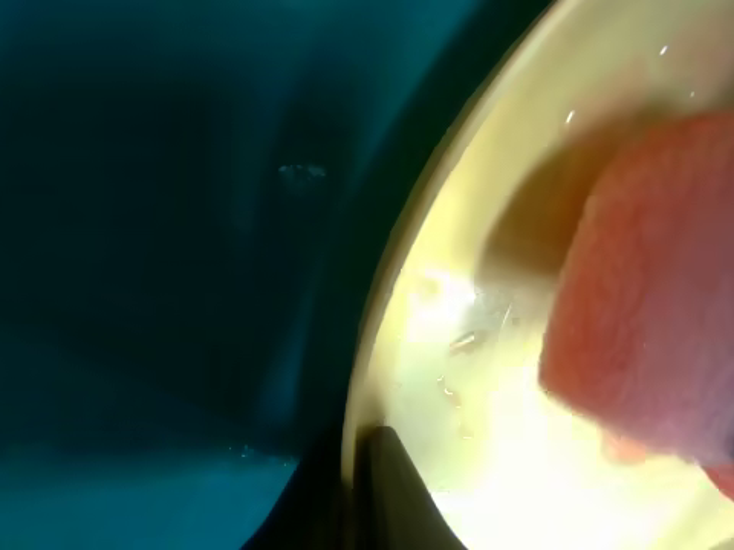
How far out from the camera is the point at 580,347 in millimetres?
67

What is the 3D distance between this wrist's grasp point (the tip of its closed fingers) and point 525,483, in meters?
0.04

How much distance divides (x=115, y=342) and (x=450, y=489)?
0.07m

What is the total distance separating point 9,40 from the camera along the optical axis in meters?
0.06

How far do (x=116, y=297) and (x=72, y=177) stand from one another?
1.8 cm

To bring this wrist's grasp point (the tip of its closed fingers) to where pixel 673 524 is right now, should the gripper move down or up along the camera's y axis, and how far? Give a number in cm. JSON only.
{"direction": "down", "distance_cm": 3.5}

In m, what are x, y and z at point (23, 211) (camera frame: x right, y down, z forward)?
(-0.047, -0.009, 0.066)

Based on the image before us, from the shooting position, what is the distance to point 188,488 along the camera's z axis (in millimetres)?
90

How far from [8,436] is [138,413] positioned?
2.0 cm

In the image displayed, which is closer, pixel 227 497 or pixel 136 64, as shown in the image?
pixel 136 64

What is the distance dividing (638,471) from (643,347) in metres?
0.08

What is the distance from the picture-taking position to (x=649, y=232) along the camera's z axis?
63 mm

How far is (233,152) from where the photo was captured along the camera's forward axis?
0.07m

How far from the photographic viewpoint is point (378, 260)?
8.2 centimetres

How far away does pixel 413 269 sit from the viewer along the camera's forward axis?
82mm

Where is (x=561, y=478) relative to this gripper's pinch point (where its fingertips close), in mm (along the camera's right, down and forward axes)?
(48, 13, 20)

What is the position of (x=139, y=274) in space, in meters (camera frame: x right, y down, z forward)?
(-0.034, 0.000, 0.073)

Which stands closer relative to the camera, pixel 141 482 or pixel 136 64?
pixel 136 64

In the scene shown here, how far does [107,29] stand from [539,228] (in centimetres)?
7.1

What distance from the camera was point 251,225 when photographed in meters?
0.07

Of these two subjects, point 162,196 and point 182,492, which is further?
point 182,492

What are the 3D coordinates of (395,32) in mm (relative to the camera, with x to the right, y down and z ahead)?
(4, -33, 68)

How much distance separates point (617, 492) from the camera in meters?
0.12

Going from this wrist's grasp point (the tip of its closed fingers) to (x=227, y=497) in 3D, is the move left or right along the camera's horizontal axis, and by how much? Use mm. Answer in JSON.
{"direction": "left", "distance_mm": 23}

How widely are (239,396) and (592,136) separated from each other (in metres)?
0.07
